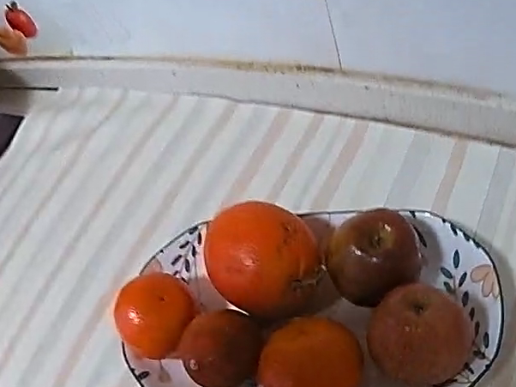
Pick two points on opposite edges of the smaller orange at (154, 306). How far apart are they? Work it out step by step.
Real span ≈ 5.9 cm
Edge pixels: (131, 348), (172, 275)
Apparent span = √((172 - 131)² + (348 - 275)²) = 84 px
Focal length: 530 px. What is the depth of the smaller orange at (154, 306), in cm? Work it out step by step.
Distance = focal length · real span / apparent span = 530 · 5.9 / 84 = 37.2 cm
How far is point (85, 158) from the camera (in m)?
0.540
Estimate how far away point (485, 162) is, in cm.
43.9
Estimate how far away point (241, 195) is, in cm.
46.7
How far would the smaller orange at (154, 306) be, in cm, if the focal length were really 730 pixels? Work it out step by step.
Distance = focal length · real span / apparent span = 730 · 5.9 / 84 = 51.3 cm
